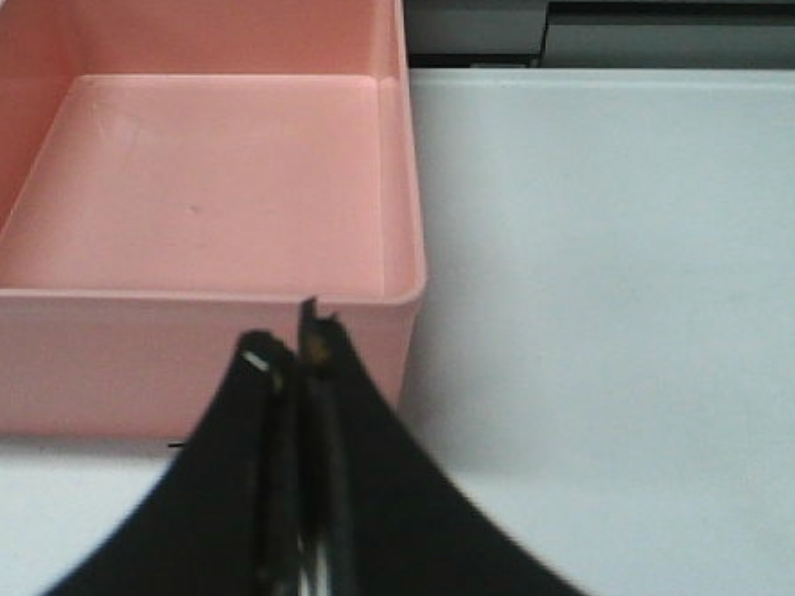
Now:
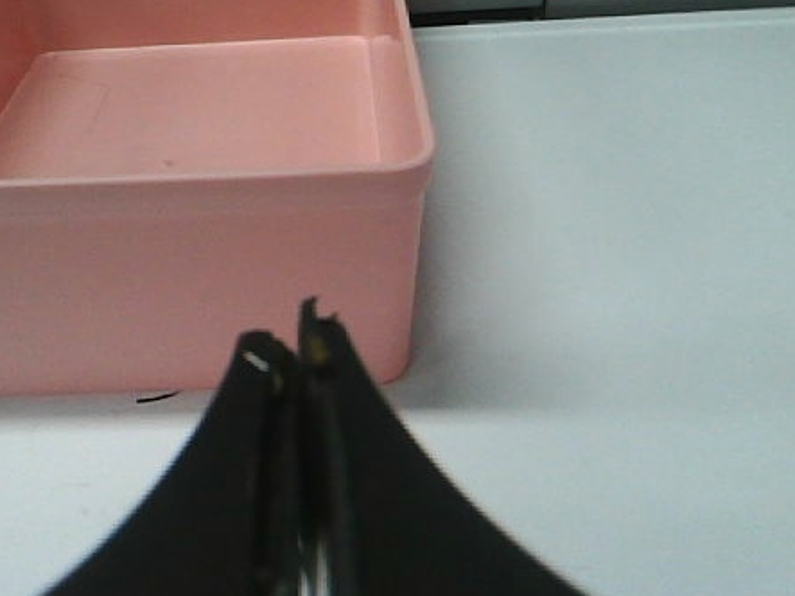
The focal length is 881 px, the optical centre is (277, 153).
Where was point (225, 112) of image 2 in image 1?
[244, 154]
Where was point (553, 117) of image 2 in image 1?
[538, 179]
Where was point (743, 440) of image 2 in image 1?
[660, 514]
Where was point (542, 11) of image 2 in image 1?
[539, 59]
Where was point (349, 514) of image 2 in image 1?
on the gripper
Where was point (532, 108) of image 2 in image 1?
[519, 168]
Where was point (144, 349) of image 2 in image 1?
[176, 410]
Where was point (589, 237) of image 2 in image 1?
[556, 309]
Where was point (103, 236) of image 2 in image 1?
[149, 333]
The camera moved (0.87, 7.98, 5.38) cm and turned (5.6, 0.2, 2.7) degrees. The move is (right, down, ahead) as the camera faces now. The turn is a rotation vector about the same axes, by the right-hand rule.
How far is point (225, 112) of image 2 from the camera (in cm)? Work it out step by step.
In image 1: (244, 154)
Lens distortion: small
Without the rotation = (244, 154) rotated by (-5.6, -0.2, -2.7) degrees = (243, 242)
Shift in y = 242 − 112 = 130 px
Pixels from centre = 242 − 153 = 89 px
Depth = (focal length × move down − pixels from centre × move ahead) / shift = (881 × 7.98 − 89 × 5.38) / 130 = (7030.38 − 478.82) / 130 = 6551.56 / 130 = 50.4 cm
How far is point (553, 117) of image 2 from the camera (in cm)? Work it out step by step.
In image 1: (538, 179)
Lens distortion: small
Without the rotation = (538, 179) rotated by (-5.6, -0.2, -2.7) degrees = (539, 253)
Shift in y = 253 − 117 = 136 px
Pixels from centre = 253 − 153 = 100 px
Depth = (focal length × move down − pixels from centre × move ahead) / shift = (881 × 7.98 − 100 × 5.38) / 136 = (7030.38 − 538) / 136 = 6492.38 / 136 = 47.7 cm
